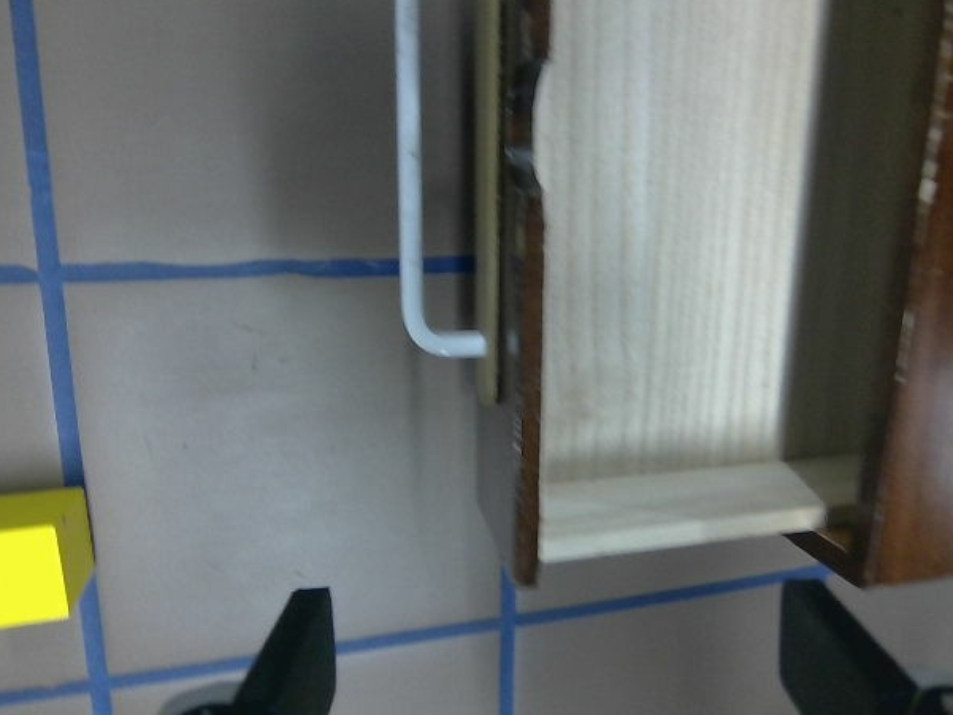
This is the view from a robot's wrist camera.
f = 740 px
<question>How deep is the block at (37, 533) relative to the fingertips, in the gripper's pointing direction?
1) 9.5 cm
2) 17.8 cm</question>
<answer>2</answer>
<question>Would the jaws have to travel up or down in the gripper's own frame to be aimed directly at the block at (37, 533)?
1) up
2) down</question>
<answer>2</answer>
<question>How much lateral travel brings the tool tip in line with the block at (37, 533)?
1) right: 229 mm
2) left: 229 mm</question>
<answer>2</answer>
